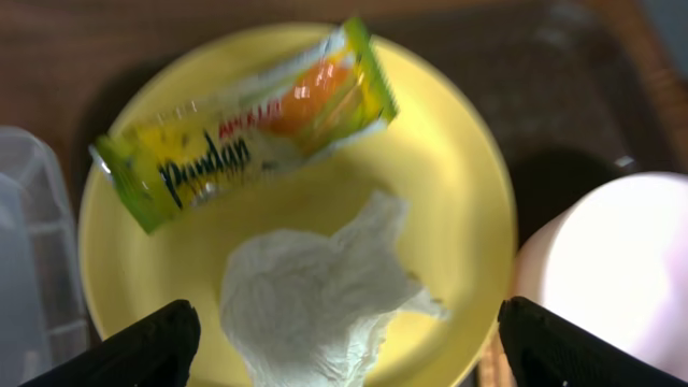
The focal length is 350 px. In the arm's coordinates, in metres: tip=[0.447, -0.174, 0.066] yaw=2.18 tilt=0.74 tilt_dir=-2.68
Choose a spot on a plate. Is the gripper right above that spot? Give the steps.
Plate: at (431, 160)
Where the gripper would land: (329, 310)
Offset right in the picture ≈ 0.054 m
Offset up in the picture ≈ 0.073 m
Picture right, in the arm's axes = (cos(yaw), sin(yaw)) = (cos(2.18), sin(2.18)) = (-0.572, 0.820)
Picture up, in the arm's axes = (-sin(yaw), cos(yaw)) = (-0.820, -0.572)
Move = offset right × picture right + offset up × picture up = 0.054 × (-0.572, 0.820) + 0.073 × (-0.820, -0.572) = (-0.091, 0.003) m
Goal = tip + move = (0.447, -0.174) + (-0.091, 0.003) = (0.356, -0.171) m
Distance to move = √((-0.091)² + 0.003²) = 0.091 m
Lined up (within 0.02 m)? 0.091 ≥ 0.02, so no
